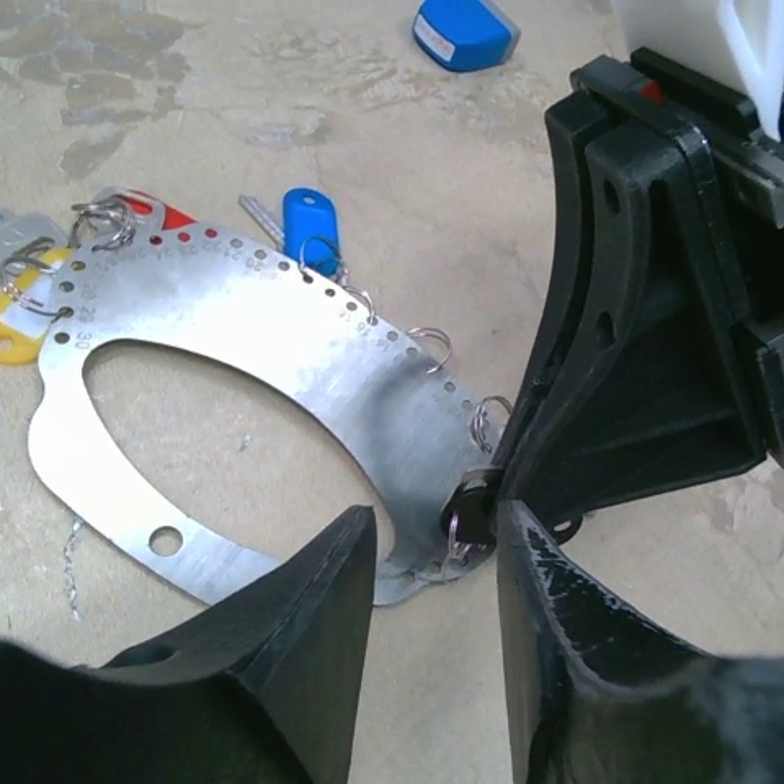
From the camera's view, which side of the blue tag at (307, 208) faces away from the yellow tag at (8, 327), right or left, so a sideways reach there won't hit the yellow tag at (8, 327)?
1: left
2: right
2
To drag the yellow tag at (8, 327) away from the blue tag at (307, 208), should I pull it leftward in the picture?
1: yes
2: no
1
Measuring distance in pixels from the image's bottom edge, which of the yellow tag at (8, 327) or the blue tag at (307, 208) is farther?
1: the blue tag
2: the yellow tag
1
